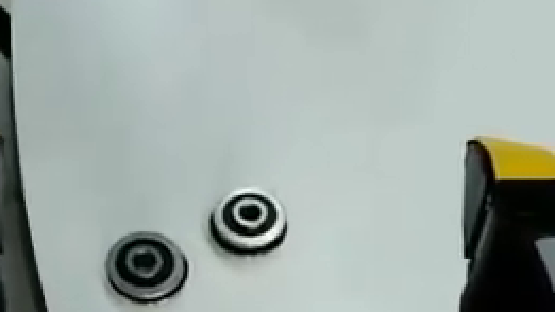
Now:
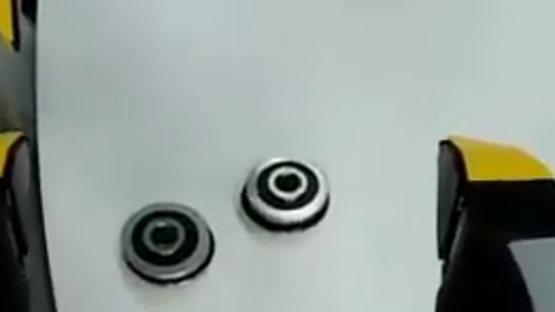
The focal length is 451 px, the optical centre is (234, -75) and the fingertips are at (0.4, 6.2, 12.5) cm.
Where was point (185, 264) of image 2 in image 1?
[164, 286]
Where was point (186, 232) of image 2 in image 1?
[163, 258]
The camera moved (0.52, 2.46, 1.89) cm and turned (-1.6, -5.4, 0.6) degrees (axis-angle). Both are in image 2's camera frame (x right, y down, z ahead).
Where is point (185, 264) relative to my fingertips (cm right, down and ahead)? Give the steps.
In image 1: (164, 286)
Lens distortion: too large to triangulate
Depth ≈ 15.5 cm
Right of the camera ≈ -2.1 cm
Down from the camera ≈ 14.8 cm
Offset = (right, down, depth) − fingertips = (-2.1, 14.8, 15.5) − (0.4, 6.2, 12.5) = (-2.5, 8.6, 3.0) cm
Is that point where the fingertips would close? no
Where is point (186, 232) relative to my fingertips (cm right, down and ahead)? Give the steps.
In image 1: (163, 258)
Lens distortion: too large to triangulate
Depth ≈ 17.1 cm
Right of the camera ≈ -2.2 cm
Down from the camera ≈ 14.1 cm
Offset = (right, down, depth) − fingertips = (-2.2, 14.1, 17.1) − (0.4, 6.2, 12.5) = (-2.6, 7.9, 4.6) cm
Is that point where the fingertips would close? no
